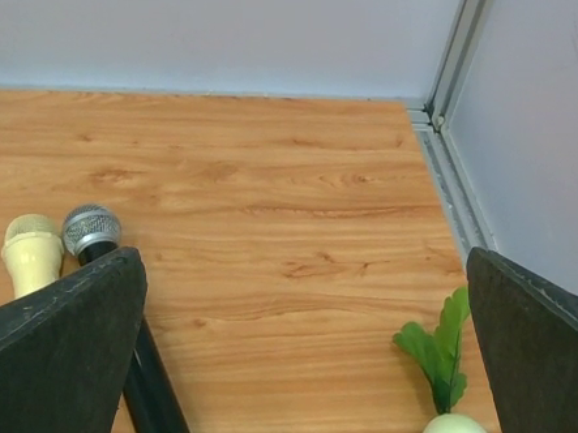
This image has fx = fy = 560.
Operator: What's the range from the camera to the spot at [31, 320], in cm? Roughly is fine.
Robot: 9 cm
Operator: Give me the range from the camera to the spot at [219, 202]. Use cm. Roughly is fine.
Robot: 59 cm
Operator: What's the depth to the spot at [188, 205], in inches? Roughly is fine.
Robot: 23 in
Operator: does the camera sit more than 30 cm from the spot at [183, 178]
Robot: yes
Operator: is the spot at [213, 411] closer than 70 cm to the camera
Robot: yes
